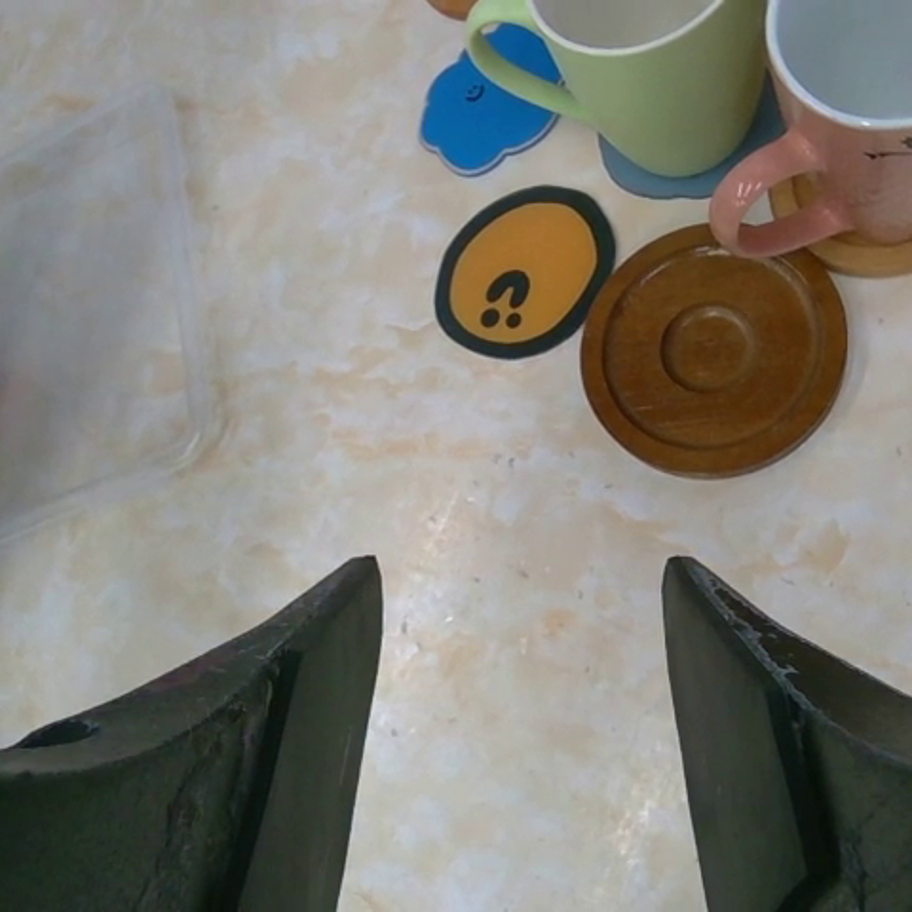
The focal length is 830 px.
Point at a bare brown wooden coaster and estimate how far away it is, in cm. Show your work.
Location: (713, 337)
Opposite edges: (587, 323), (839, 387)
Size in pixels = sqrt((839 - 587)^2 + (387 - 323)^2) = 260 px
Physical size ≈ 10.8 cm
Depth = focal length * physical size / size in pixels = 830 * 10.8 / 260 = 34.5 cm
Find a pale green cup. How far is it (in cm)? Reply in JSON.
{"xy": [664, 57], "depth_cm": 27.5}
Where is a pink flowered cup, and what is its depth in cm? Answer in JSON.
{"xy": [903, 75], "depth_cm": 30.0}
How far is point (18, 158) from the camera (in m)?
0.526
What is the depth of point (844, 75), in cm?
28.9
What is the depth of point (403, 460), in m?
0.389
